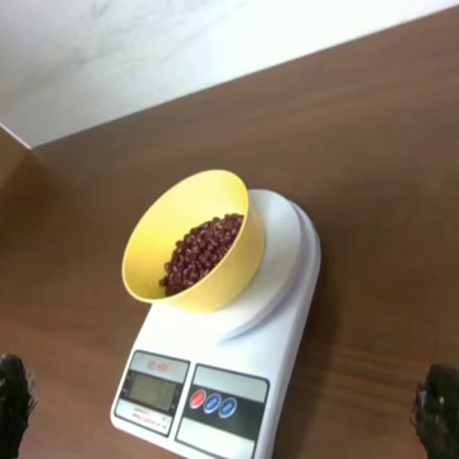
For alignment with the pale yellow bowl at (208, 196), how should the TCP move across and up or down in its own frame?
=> left 1.9cm, down 5.3cm
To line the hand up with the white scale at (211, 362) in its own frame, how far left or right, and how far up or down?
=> left 1.4cm, down 14.7cm
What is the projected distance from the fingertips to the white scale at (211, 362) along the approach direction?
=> 16.7cm
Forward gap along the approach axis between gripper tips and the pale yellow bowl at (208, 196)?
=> 26.7cm
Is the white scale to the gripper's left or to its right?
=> left
